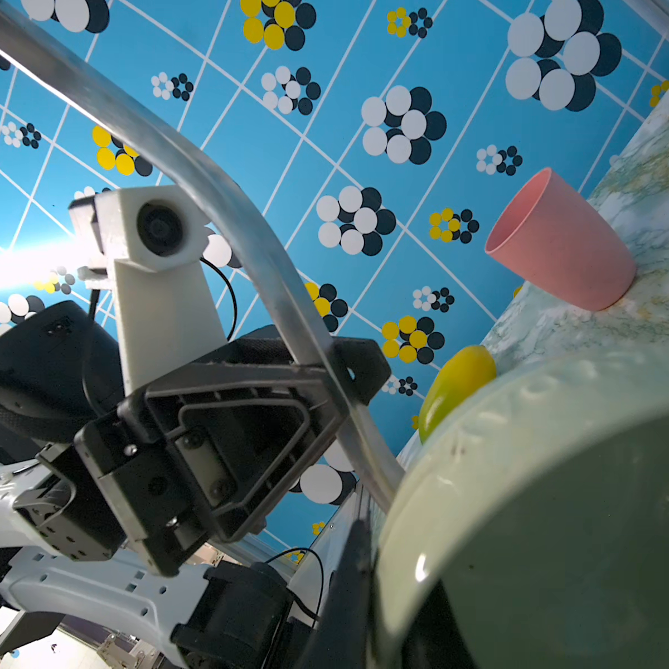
What forward distance along the gripper's pointing direction separates the fingertips from the green-yellow fruit at (468,370)?
about 0.275 meters
side-to-side offset of the green-yellow fruit at (468,370) from fingertips
0.100 meters to the right
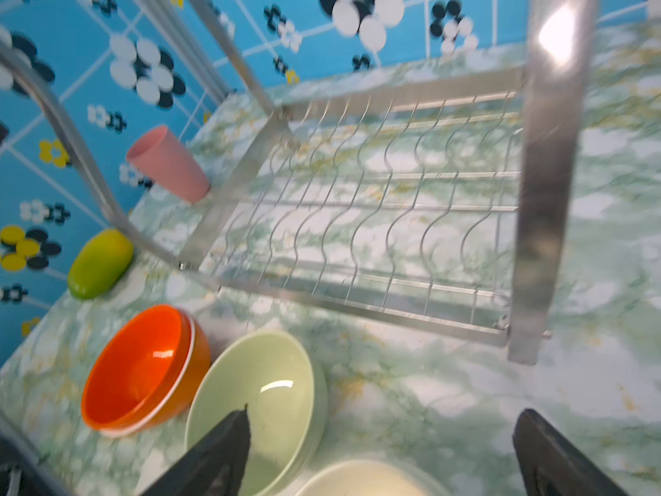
What forward distance along the gripper's pointing direction separates the fingertips from the sage green bowl at (264,375)?
about 0.142 meters
side-to-side offset of the sage green bowl at (264,375) from fingertips
0.105 meters to the left
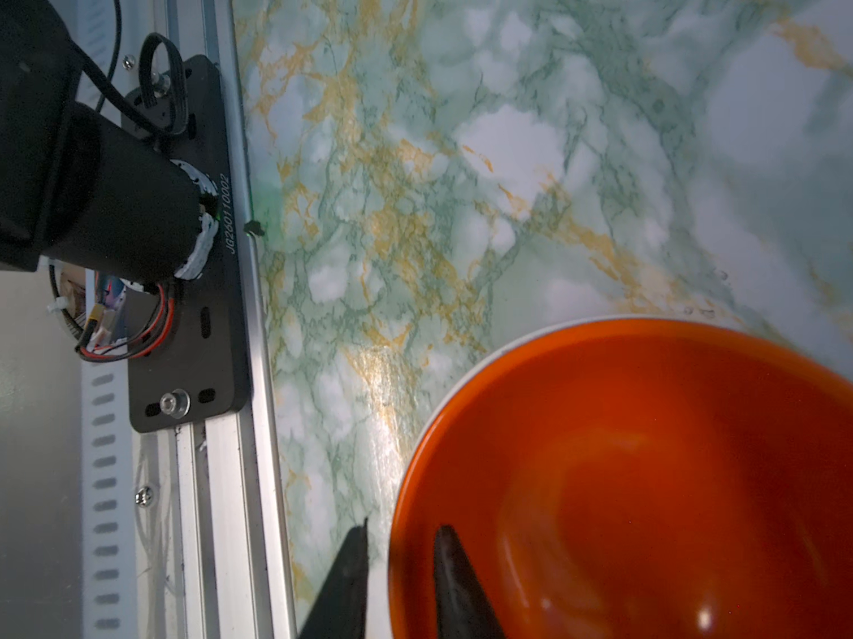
What forward distance along the gripper's pointing direction separates the fingertips from the orange bowl at (668,483)?
about 0.017 meters
side-to-side offset of the orange bowl at (668,483) from fingertips
0.079 meters to the right
